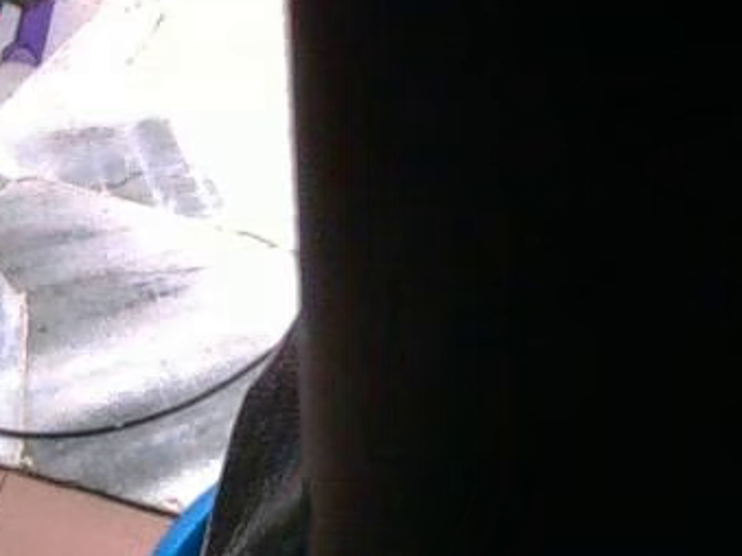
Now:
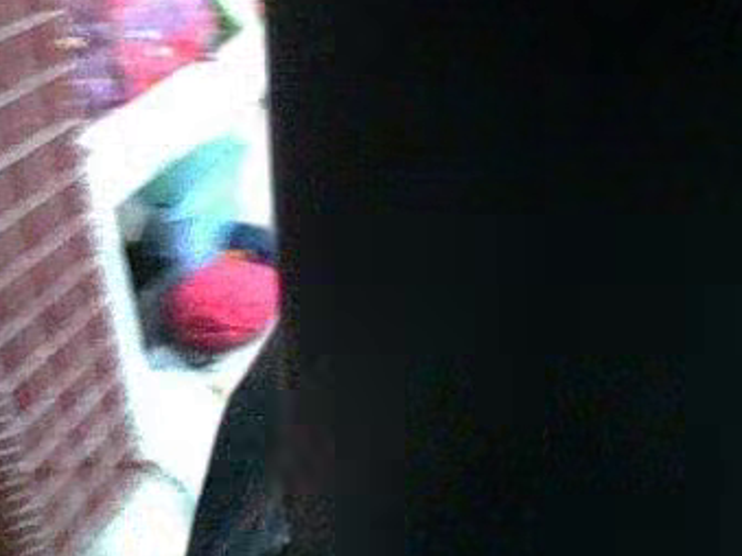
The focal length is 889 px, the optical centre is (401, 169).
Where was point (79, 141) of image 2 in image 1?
out of view
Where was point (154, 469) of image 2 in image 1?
out of view
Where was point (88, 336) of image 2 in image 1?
out of view
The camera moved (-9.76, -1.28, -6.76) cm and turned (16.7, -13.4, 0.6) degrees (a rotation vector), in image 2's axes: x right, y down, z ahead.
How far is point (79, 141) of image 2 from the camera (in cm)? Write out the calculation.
Same point in image 1: out of view, so can't triangulate
Depth by eye ≈ 79.4 cm
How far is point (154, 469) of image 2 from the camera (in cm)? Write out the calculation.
Same point in image 1: out of view, so can't triangulate
Depth by eye ≈ 102.1 cm
